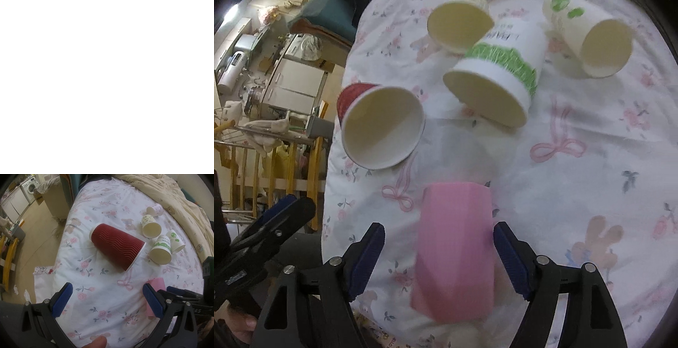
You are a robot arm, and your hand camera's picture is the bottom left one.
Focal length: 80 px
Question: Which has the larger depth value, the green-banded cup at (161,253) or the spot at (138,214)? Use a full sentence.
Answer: In this photo, of the green-banded cup at (161,253) and the spot at (138,214), the more distant one is the spot at (138,214).

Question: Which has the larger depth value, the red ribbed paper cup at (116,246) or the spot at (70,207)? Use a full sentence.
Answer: In this photo, of the red ribbed paper cup at (116,246) and the spot at (70,207), the more distant one is the spot at (70,207).

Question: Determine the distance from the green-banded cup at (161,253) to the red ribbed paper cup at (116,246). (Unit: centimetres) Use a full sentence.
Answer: The real-world distance between the green-banded cup at (161,253) and the red ribbed paper cup at (116,246) is approximately 13.7 cm.

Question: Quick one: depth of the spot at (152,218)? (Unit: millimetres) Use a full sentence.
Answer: The distance from the camera to the spot at (152,218) is 227 mm.

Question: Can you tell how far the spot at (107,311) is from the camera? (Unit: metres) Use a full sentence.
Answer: The spot at (107,311) lies at roughly 0.168 m from the camera.

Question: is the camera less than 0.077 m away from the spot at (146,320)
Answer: no

